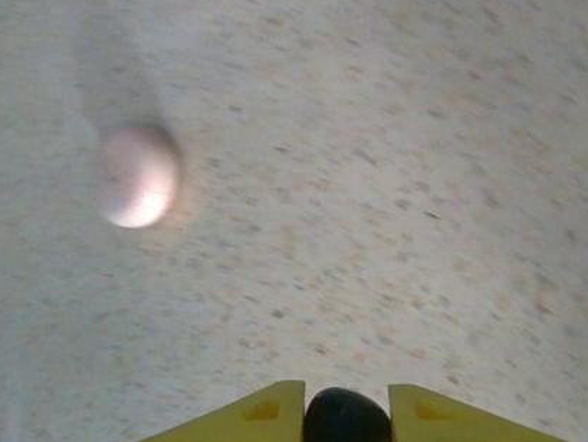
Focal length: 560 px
Query: Need depth of the black earbud near (345, 439) from the camera. Answer in a sentence.
Result: It's 80 mm away.
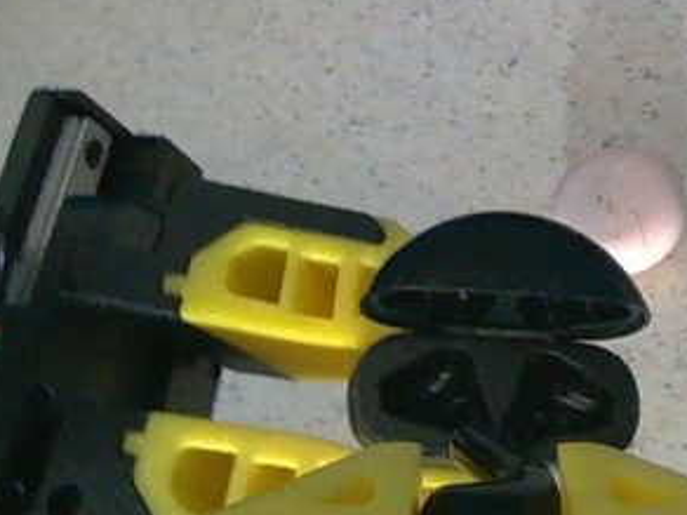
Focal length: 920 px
Query: Need depth of the open case near (492, 386) from the camera. Answer in a sentence.
Result: It's 152 mm away.
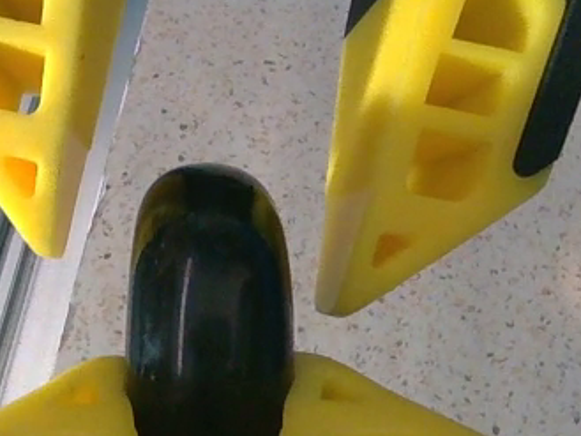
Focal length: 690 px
Query: Need depth of the black round charging case near (202, 366) from the camera. Answer in a sentence.
Result: It's 76 mm away.
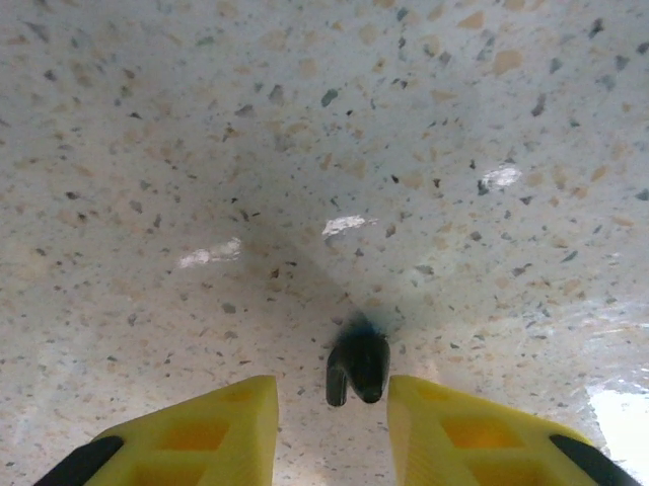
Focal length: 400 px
Query: Need depth of the speckled worktop near (304, 151) from the camera. Answer in a sentence.
Result: It's 76 mm away.
